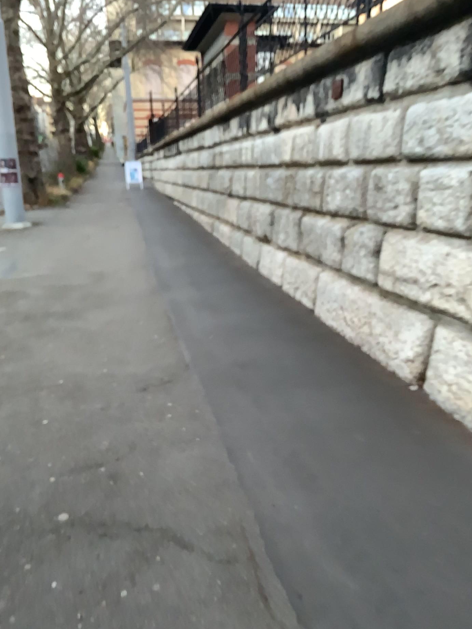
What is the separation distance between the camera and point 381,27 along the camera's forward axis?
4.08 metres

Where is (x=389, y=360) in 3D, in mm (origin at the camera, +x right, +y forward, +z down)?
(1069, 3867, 322)

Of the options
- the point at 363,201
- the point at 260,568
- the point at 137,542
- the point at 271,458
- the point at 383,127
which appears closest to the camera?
the point at 260,568

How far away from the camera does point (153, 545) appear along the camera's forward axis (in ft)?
7.07

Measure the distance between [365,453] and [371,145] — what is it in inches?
100

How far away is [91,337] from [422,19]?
337 centimetres

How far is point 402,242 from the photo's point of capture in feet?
12.5

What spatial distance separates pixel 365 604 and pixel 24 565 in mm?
1248

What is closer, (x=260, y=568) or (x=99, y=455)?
(x=260, y=568)

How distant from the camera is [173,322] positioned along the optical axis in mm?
4925

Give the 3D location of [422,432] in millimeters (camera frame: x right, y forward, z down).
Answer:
(986, 2934, 624)

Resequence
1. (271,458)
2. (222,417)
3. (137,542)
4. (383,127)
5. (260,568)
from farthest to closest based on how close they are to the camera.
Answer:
1. (383,127)
2. (222,417)
3. (271,458)
4. (137,542)
5. (260,568)

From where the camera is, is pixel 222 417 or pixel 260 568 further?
pixel 222 417

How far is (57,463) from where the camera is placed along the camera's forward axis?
2.72 meters

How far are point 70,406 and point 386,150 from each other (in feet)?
9.25

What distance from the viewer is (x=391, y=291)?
3941 mm

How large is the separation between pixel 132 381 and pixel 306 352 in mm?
1318

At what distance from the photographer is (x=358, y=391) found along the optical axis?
347 centimetres

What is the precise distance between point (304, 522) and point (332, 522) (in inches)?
4.5

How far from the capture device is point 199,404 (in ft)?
10.9

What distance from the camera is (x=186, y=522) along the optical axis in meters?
2.28

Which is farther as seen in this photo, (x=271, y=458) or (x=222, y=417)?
(x=222, y=417)

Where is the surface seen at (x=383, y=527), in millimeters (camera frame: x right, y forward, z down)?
(588, 2210, 846)
